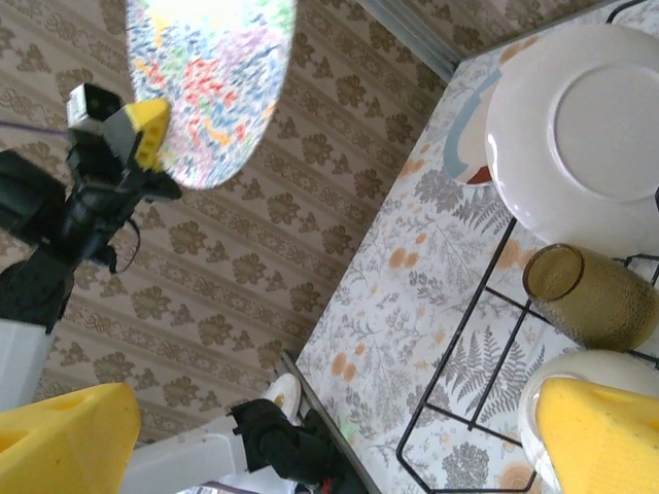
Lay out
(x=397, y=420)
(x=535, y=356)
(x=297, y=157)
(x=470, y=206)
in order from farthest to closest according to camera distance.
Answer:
(x=297, y=157)
(x=470, y=206)
(x=397, y=420)
(x=535, y=356)

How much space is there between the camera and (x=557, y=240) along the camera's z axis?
0.32m

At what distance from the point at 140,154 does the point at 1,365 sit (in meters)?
0.24

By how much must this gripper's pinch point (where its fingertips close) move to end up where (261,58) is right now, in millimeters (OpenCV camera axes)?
(-48, -158, 166)

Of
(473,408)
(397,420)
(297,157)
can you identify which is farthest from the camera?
(297,157)

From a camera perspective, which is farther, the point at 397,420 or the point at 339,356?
the point at 339,356

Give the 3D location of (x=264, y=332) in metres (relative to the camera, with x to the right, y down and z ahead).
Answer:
(-0.145, 0.182, 0.850)

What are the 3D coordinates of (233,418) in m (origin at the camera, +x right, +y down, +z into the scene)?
(-0.130, 0.225, 0.523)

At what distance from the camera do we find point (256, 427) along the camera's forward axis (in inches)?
19.66

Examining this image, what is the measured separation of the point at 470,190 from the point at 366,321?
0.27 m

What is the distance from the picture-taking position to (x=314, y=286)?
2.876 feet

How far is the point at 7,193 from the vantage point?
1.256 feet

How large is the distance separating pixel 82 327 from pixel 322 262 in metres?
0.47

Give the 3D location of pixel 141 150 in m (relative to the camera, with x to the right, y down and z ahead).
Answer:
(-0.174, -0.088, 0.365)

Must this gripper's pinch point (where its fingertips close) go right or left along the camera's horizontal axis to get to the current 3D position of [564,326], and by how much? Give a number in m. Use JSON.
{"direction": "right", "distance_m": 0.176}

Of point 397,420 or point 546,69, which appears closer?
point 546,69

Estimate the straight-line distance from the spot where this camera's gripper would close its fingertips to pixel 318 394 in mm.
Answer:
625

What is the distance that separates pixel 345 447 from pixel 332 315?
261mm

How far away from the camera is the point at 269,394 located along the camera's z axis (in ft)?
2.62

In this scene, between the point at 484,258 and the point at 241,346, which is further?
the point at 241,346

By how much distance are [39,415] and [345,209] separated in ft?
2.66

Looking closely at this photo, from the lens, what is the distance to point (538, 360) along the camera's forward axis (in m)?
0.39

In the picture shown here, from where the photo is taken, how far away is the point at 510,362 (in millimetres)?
414

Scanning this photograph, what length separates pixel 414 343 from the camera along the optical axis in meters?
0.55

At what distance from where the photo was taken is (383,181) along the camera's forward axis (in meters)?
0.90

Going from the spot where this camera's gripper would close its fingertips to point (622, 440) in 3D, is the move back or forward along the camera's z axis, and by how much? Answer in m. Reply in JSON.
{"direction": "back", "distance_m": 0.025}

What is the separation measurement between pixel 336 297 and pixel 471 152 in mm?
362
